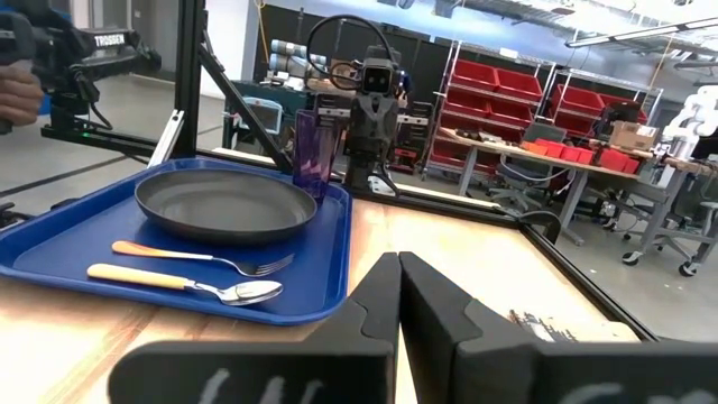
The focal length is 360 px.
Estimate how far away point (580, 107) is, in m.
3.712
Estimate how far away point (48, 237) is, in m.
0.391
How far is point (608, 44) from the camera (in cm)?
448.3
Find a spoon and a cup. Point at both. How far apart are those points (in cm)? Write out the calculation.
Spoon: at (252, 292), depth ≈ 35.4 cm
Cup: at (315, 136), depth ≈ 62.3 cm
Gap in the image plane ≈ 20.5 cm
Depth gap = 62.3 - 35.4 = 26.9 cm
Distance = √(gap in the image plane² + depth gap²) = √(20.5² + 26.9²) = 33.8 cm
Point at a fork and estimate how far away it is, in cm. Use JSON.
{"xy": [126, 247], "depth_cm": 39.8}
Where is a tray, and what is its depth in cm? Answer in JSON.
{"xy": [58, 242], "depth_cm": 38.9}
